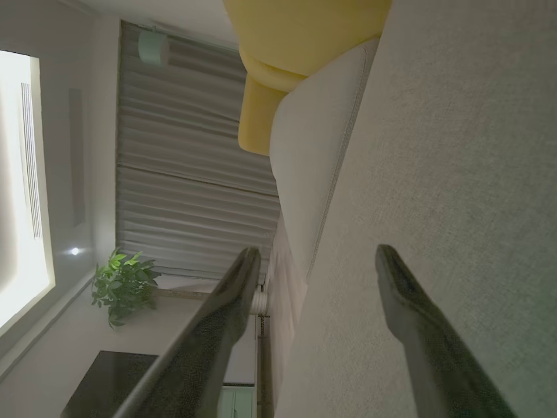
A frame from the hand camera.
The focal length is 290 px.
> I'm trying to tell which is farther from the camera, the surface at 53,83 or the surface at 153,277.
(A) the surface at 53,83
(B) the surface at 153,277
(B) the surface at 153,277
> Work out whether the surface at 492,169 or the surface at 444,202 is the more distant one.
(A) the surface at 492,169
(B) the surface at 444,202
(B) the surface at 444,202
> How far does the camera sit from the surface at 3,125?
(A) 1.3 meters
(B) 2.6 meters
(B) 2.6 meters
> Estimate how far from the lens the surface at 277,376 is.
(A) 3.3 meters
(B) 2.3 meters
(B) 2.3 meters
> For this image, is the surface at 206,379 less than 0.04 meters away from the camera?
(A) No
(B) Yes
(A) No
